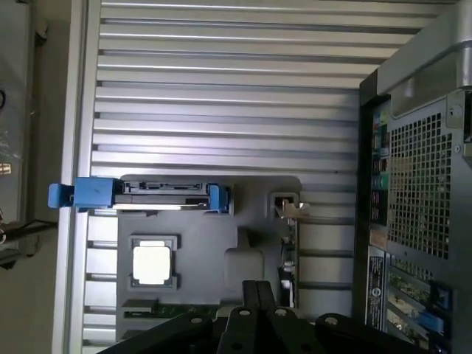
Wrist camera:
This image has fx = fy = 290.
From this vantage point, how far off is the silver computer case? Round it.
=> 25 cm
